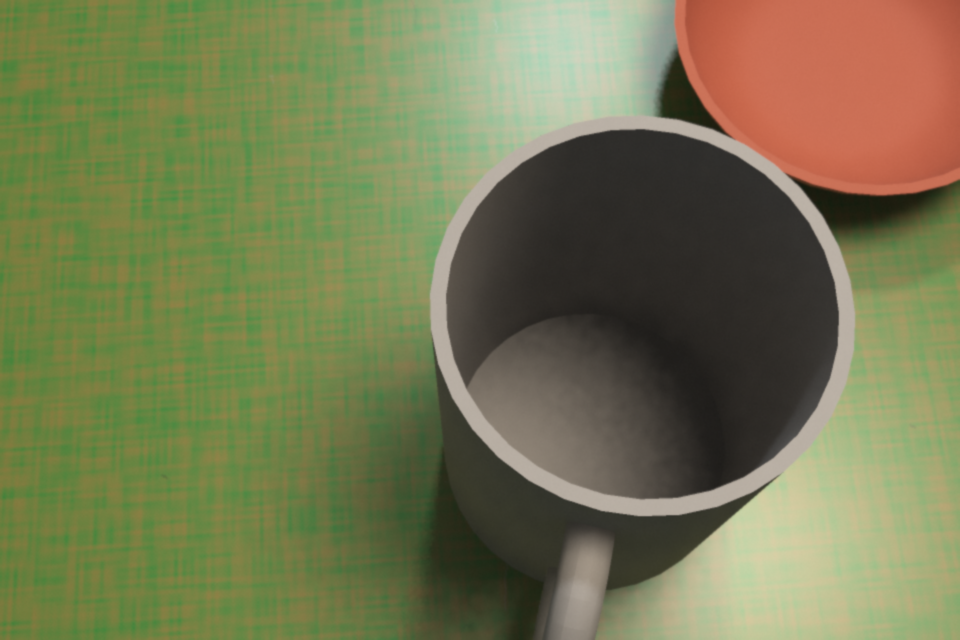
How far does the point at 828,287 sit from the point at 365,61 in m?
0.19

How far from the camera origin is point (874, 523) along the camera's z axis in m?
0.33

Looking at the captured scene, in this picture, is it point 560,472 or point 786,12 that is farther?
point 786,12

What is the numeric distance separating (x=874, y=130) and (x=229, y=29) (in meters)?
0.20

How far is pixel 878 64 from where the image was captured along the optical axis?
372mm

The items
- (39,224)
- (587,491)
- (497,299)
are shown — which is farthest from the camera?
(39,224)

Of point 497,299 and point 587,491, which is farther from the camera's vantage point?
point 497,299

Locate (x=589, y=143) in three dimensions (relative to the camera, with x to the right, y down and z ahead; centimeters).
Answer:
(2.2, -3.6, 24.4)

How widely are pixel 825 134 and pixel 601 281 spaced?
0.10 meters

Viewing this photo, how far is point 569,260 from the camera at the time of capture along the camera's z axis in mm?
304

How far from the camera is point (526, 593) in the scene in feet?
1.06

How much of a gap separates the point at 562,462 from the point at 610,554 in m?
0.10

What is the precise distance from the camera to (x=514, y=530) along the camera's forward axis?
0.27m

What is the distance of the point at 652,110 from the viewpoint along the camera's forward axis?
1.217 ft

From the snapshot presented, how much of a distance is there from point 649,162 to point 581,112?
0.397ft

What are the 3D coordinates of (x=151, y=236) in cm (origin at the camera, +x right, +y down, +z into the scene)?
(-9.7, -2.5, 35.7)

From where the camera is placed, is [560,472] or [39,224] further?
[39,224]

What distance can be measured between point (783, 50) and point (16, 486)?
0.848 ft

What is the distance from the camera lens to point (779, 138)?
0.36 m

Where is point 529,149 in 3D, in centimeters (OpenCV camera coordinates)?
(1.0, -3.4, 23.9)

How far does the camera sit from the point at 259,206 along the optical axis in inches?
14.17

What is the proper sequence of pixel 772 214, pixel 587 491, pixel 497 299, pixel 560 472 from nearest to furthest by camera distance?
pixel 587 491 < pixel 772 214 < pixel 497 299 < pixel 560 472

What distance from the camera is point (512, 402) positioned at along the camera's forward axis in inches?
13.24
